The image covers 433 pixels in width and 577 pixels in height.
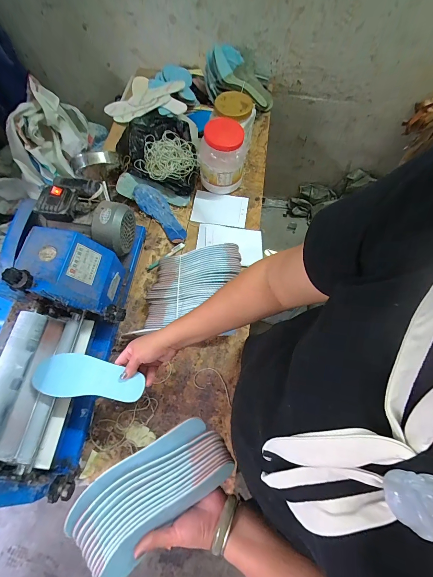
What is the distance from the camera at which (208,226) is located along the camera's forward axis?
2.760 feet

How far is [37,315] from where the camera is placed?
1.780 ft

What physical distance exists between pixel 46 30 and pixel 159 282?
1245 millimetres

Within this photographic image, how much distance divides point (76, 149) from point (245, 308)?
43.73 inches

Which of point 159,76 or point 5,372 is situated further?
point 159,76

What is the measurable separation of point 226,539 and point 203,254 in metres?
0.566

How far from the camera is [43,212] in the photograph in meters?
0.620

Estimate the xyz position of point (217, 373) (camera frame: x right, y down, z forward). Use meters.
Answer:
(0.001, 0.218, 0.692)

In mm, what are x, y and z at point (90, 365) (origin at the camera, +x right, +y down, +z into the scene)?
(-249, 152, 534)

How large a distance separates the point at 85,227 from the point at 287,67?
1.022m

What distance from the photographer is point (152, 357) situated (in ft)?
1.599

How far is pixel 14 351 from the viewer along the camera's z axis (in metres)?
0.512

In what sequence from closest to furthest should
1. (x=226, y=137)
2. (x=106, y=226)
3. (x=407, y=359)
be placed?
(x=407, y=359), (x=106, y=226), (x=226, y=137)

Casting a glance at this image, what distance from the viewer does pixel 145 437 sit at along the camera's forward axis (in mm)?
630

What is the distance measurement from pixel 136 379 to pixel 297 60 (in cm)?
125.4

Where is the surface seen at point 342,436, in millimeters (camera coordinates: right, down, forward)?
(82, 96, 175)

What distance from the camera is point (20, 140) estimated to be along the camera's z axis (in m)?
1.011

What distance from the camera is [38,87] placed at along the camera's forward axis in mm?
999

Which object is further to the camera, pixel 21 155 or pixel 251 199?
pixel 21 155

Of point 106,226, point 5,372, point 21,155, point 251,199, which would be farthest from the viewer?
point 21,155

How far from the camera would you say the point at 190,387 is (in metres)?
0.675

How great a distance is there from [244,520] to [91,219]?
665 millimetres
